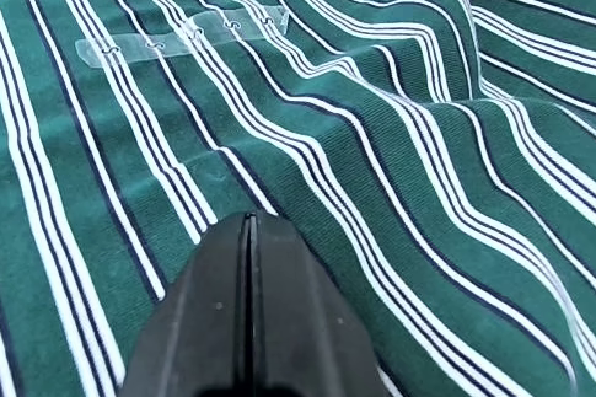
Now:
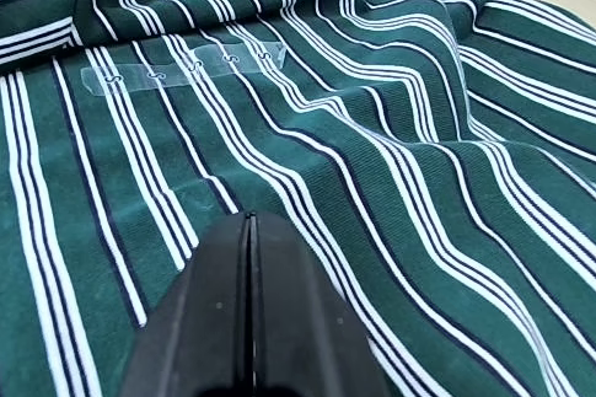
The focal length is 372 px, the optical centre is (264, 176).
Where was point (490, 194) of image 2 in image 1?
[509, 153]
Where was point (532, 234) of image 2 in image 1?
[555, 192]
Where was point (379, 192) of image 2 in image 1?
[396, 149]
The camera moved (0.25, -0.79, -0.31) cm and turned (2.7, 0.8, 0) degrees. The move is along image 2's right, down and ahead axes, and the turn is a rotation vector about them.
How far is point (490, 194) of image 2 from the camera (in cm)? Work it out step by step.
Match in image 1: (509, 153)
Lens distortion: small
Without the rotation = (509, 153) rotated by (-2.7, -0.8, 0) degrees = (501, 171)
Parallax in y = 171 − 194 = -23 px
Pixels from centre = 171 − 176 = -5 px
Depth = (focal length × move down − pixels from centre × move ahead) / parallax = (372 × (-0.79) − (-5) × (-0.31)) / (-23) = (-293.88 − 1.55) / (-23) = -295.43 / (-23) = 12.8 cm
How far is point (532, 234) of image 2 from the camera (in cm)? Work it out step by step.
Match in image 1: (555, 192)
Lens distortion: small
Without the rotation = (555, 192) rotated by (-2.7, -0.8, 0) degrees = (548, 209)
Parallax in y = 209 − 234 = -25 px
Pixels from centre = 209 − 176 = 33 px
Depth = (focal length × move down − pixels from centre × move ahead) / parallax = (372 × (-0.79) − 33 × (-0.31)) / (-25) = (-293.88 − (-10.23)) / (-25) = -283.65 / (-25) = 11.3 cm
